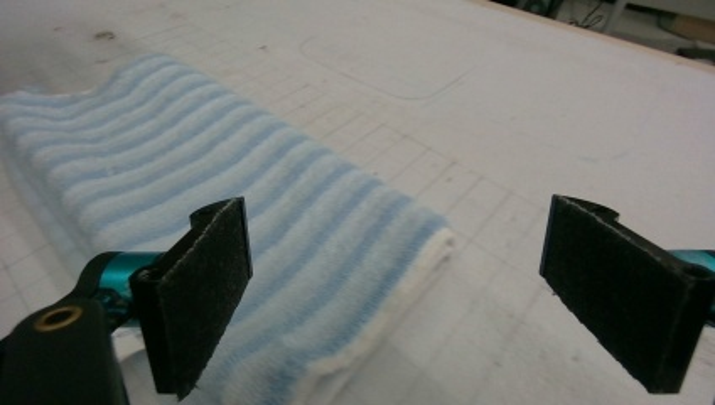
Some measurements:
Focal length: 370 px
> Estimate the distance from the camera to the spot at pixel 650,323. [cm] No need to be exact. Use a full sentence.
Seen from the camera, the spot at pixel 650,323 lies at a depth of 7 cm.
> How far does the camera sit from the spot at pixel 22,188, in cm? No need to be exact. Use a full sentence.
The distance between the camera and the spot at pixel 22,188 comes out to 21 cm.
> How far is the spot at pixel 125,284 from where the picture was taken, in cm? No need to be exact. Use a full sentence.
The spot at pixel 125,284 has a depth from the camera of 7 cm.
> Given the spot at pixel 257,78 and the spot at pixel 403,46, return the one closer to the camera. Use a full sentence.
Between the spot at pixel 257,78 and the spot at pixel 403,46, the one that comes first in depth is the spot at pixel 257,78.
> the depth at the spot at pixel 533,167, in cm? No need to be exact. Use a full sentence.
Seen from the camera, the spot at pixel 533,167 lies at a depth of 23 cm.
> Estimate the real-world distance between the spot at pixel 645,259 and the spot at pixel 533,167. [cm] No need to be exact. Use a full sentence.
The straight-line distance between the spot at pixel 645,259 and the spot at pixel 533,167 is 18 cm.
> Please give distance of the spot at pixel 22,188 from the spot at pixel 125,284. [cm] No need to be exact. Use a full sentence.
Taking depth into account, the spot at pixel 22,188 and the spot at pixel 125,284 are 20 cm apart.
> I want to know how far the spot at pixel 645,259 is from the camera. [cm] No need to be exact. Use a full sentence.
In this image, the depth of the spot at pixel 645,259 is roughly 7 cm.
